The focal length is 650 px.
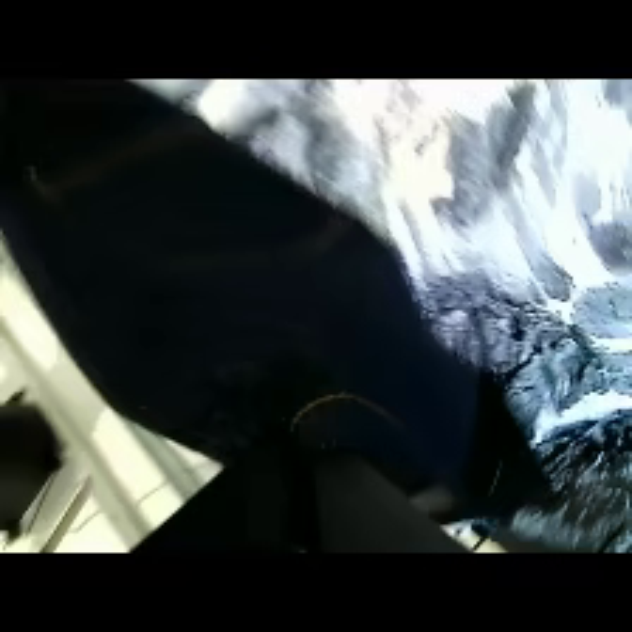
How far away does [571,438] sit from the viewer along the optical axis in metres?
0.393

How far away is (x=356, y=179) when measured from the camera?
0.481m

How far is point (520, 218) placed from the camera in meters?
0.414

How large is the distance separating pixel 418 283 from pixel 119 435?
0.324 m

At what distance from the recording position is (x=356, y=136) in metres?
0.482

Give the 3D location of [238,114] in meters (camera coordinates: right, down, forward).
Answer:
(-0.031, -0.200, 0.547)

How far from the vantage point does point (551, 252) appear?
0.403 metres

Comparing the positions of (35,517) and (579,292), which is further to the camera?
(35,517)

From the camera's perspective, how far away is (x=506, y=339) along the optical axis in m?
0.416

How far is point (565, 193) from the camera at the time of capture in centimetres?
40.0

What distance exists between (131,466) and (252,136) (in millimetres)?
317

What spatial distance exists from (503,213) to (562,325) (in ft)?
0.271

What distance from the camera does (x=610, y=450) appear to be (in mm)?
382

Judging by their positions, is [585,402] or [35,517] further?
[35,517]

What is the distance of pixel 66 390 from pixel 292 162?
332 mm

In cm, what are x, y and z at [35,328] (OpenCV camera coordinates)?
(-25.7, -2.4, 69.2)

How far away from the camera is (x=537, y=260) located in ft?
1.338

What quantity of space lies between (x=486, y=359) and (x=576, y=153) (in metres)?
0.137

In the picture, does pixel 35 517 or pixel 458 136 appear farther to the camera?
pixel 35 517

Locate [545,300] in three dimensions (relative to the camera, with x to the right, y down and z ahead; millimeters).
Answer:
(169, -31, 404)
